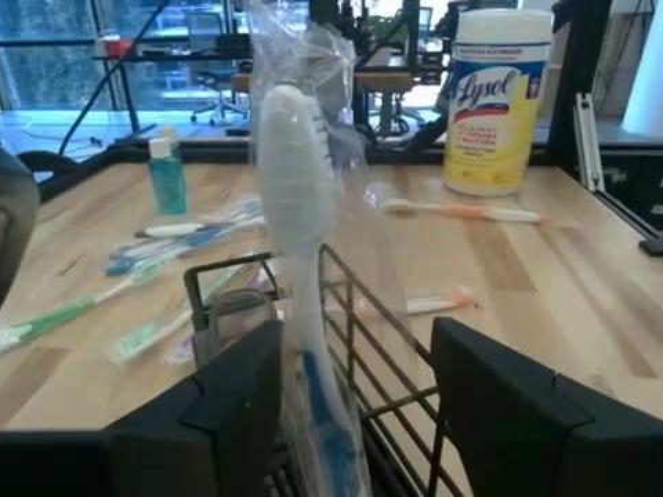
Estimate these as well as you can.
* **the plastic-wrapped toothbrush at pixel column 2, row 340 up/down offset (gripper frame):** down: 11.4 cm
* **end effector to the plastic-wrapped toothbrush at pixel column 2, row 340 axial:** 18.3 cm
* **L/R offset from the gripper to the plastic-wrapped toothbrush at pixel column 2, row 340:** left: 24.3 cm
